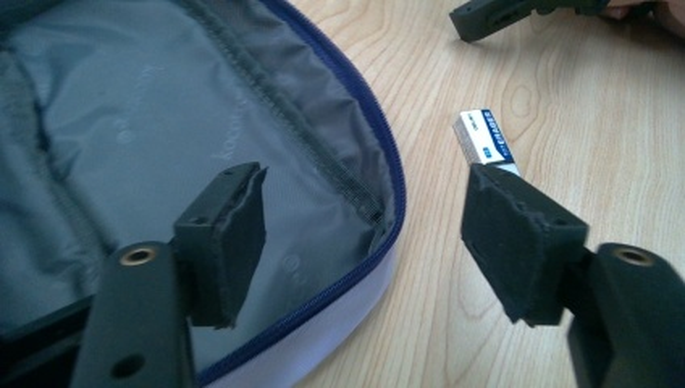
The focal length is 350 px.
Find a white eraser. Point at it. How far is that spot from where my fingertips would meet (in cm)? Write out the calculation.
Where the fingertips would meet: pixel (373, 200), depth ≈ 11.2 cm
White eraser: pixel (485, 141), depth ≈ 17.3 cm
Ahead = object depth − fingertip depth = 17.3 − 11.2 = 6.1 cm
Right of the fingertips ≈ 6.1 cm
Down from the fingertips ≈ -2.8 cm
Distance = √(ahead² + right² + down²) = √(6.1² + 6.1² + (-2.8)²) = 9.1 cm
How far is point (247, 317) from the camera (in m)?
0.127
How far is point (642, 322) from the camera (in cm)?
5.4
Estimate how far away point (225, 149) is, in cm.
15.7
